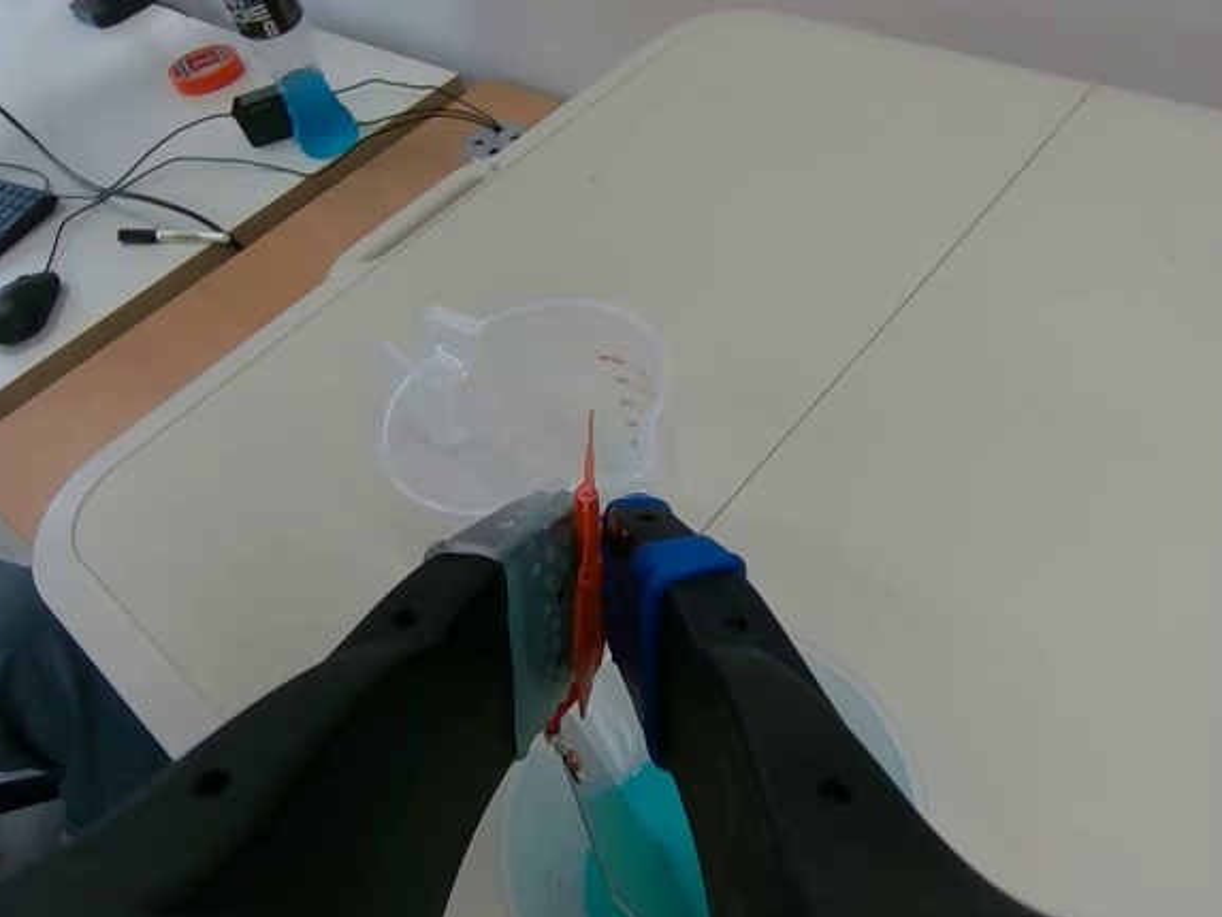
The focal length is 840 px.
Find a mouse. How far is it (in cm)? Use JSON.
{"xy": [20, 303], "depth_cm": 82.9}
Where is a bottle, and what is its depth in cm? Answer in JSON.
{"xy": [306, 84], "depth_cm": 90.9}
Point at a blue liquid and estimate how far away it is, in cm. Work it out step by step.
Location: (325, 126)
Edge pixels: (294, 128), (336, 98)
Span in the image = √((336 - 294)² + (128 - 98)²) = 52 px
Real span ≈ 5.8 cm
Depth = focal length · real span / span in the image = 840 · 5.8 / 52 = 93.7 cm
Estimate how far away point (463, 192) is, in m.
0.51
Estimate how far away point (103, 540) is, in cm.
36.6
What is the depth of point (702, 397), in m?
0.37
